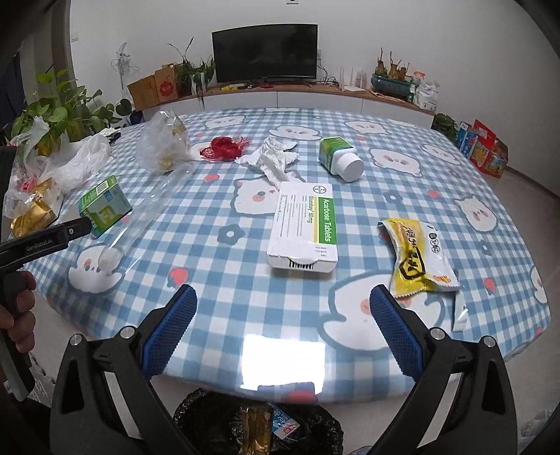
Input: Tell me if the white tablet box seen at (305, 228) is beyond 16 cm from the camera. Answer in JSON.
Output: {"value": true}
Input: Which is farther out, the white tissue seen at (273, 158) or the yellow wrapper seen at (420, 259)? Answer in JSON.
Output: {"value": "white tissue"}
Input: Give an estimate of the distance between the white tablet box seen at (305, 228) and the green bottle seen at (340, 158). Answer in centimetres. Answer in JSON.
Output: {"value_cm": 13.0}
